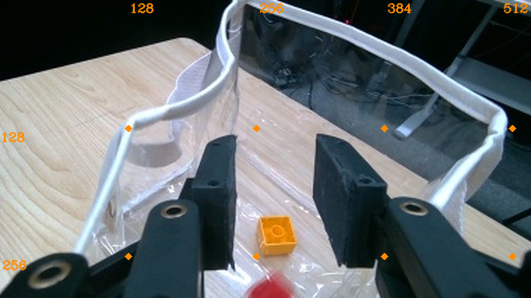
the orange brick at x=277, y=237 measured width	3.6 centimeters
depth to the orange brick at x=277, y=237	28.8 centimeters
